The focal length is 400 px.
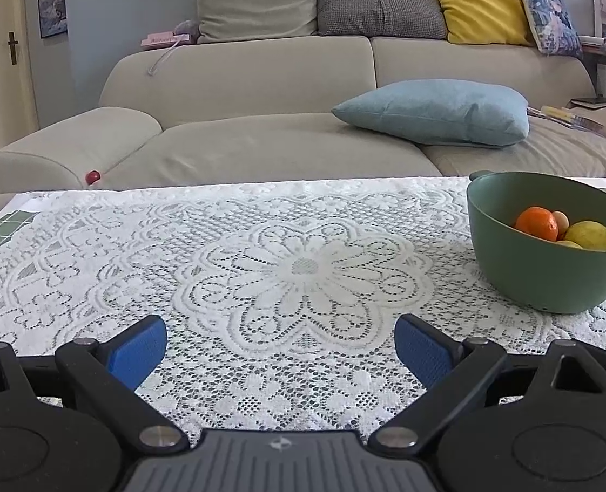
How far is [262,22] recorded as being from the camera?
4.191 ft

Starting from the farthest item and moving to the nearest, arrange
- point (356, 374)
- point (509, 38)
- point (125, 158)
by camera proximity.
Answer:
point (509, 38) → point (125, 158) → point (356, 374)

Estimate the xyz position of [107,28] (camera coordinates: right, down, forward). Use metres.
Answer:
(-0.798, -0.894, 1.343)

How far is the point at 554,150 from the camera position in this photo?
0.808 metres

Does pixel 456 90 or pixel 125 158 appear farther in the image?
pixel 125 158

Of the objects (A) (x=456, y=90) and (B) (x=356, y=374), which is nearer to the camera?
(B) (x=356, y=374)

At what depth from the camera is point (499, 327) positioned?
312 mm

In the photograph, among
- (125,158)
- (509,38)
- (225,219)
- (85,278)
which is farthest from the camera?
(509,38)

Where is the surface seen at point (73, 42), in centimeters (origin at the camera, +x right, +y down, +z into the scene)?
(-97.4, -86.6, 135.9)

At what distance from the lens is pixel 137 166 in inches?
31.57

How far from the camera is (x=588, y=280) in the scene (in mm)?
274

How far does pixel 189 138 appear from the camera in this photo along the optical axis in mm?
959

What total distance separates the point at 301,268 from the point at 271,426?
0.641 feet

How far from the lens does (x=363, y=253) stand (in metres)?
0.440

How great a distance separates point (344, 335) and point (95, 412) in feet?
0.874

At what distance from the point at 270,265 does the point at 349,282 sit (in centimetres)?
8.6

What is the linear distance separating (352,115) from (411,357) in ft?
2.760

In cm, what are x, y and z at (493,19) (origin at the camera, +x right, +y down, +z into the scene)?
(74.3, -84.9, 123.6)

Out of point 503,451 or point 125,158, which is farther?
point 125,158

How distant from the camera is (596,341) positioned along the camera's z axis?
0.912 ft

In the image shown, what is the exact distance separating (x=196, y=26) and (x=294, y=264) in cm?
129.2

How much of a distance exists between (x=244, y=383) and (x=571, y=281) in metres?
0.271

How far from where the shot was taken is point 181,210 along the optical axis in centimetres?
57.1
